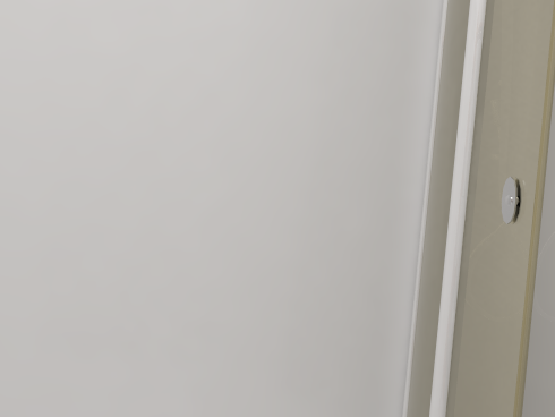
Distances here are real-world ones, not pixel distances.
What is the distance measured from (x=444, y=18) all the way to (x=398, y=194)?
1.66 feet

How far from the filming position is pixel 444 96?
8.86 feet

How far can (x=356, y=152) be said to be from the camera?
2829 mm

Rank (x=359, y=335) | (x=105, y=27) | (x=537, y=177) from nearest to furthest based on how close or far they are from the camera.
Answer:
1. (x=537, y=177)
2. (x=105, y=27)
3. (x=359, y=335)

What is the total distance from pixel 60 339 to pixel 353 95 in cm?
105

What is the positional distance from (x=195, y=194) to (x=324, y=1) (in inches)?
25.4

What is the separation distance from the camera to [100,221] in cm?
271

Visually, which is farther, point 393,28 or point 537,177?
point 393,28

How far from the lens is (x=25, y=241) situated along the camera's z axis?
267cm

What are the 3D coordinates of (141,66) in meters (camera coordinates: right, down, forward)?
(-0.37, -0.39, 2.70)

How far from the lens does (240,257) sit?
2.79 m

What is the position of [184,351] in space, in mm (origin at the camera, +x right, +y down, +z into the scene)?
(-258, 392, 2777)

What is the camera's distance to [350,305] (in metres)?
2.86

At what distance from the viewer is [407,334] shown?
9.50ft

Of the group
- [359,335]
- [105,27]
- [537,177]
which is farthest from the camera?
[359,335]

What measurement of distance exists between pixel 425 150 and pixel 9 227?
117 cm

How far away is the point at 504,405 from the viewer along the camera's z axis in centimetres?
236

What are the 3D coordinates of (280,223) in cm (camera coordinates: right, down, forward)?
(1, 4, 280)

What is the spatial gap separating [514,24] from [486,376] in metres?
0.83

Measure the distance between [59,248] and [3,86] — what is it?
1.51ft

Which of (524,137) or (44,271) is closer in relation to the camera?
(524,137)

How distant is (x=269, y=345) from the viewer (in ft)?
9.25

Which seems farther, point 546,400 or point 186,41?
point 546,400
